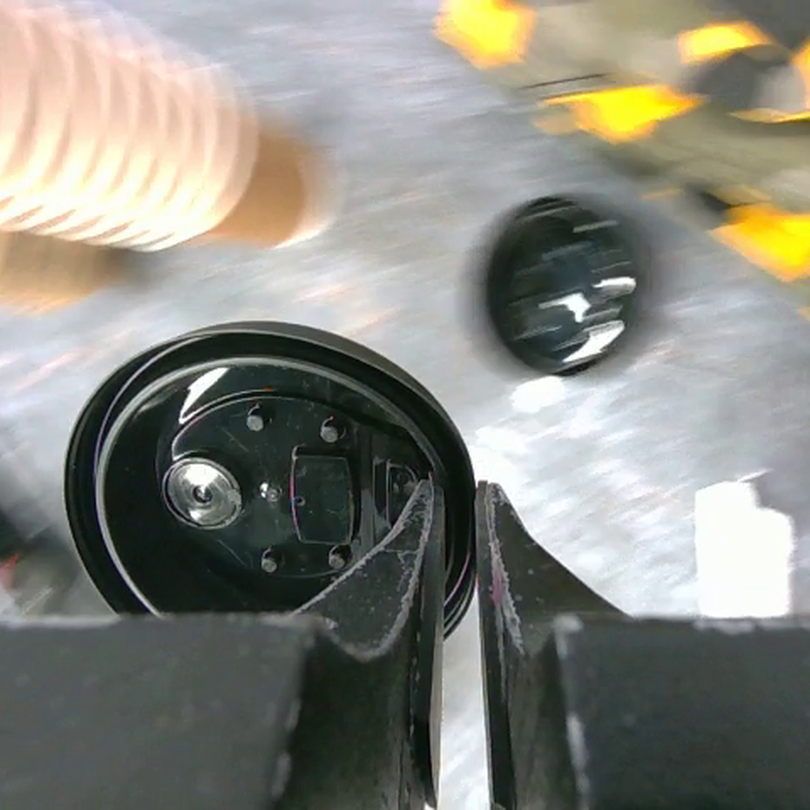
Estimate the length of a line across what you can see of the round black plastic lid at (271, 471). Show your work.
Physical size ≈ 8.7 cm
Opposite edges: (68, 460), (473, 483)
Size in the image = √((473 − 68)² + (483 − 460)²) = 406 px
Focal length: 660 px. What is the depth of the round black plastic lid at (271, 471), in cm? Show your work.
Distance from the camera = focal length × physical size / size in the image = 660 × 8.7 / 406 = 14.1 cm
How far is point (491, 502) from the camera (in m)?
0.128
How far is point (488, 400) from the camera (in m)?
0.372
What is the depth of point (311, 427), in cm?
15.0
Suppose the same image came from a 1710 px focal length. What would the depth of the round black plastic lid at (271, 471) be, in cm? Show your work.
Distance from the camera = focal length × physical size / size in the image = 1710 × 8.7 / 406 = 36.6 cm
